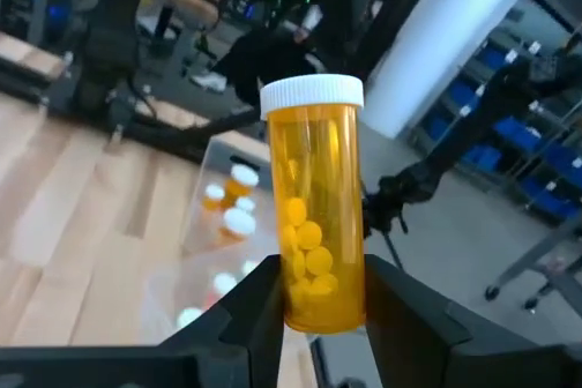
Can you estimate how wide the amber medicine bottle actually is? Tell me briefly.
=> Probably around 2.3 cm.
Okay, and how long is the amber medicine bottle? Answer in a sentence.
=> It measures roughly 6.9 cm.
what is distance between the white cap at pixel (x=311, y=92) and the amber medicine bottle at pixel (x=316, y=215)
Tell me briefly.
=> ~3.1 cm
